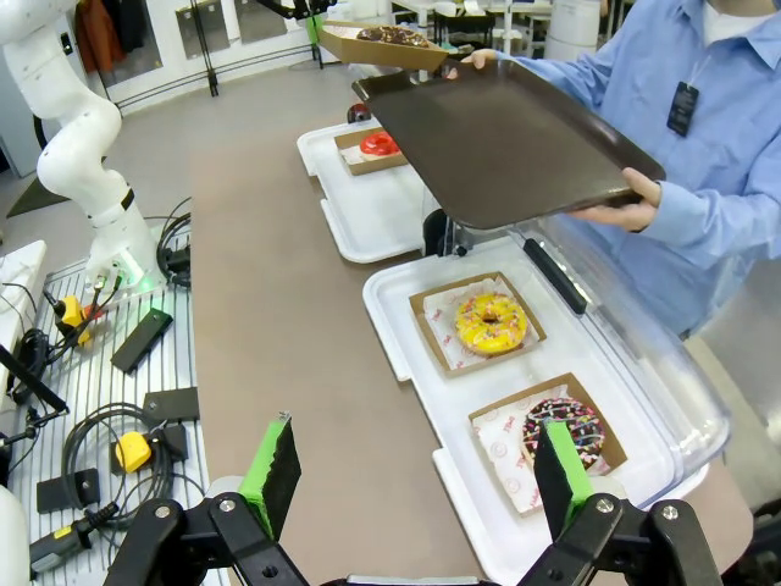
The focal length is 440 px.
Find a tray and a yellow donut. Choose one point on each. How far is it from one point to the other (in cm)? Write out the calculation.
Tray: pixel (505, 149), depth ~ 51.1 cm
Yellow donut: pixel (489, 322), depth ~ 55.5 cm
Offset in the image plane ~ 21.5 cm
Depth offset = 55.5 - 51.1 = 4.4 cm
Straight-line distance = sqrt(offset in the image plane**2 + depth offset**2) = sqrt(21.5**2 + 4.4**2) = 21.9 cm
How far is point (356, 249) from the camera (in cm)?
69.8
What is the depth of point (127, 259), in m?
0.836
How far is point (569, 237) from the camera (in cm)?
67.3
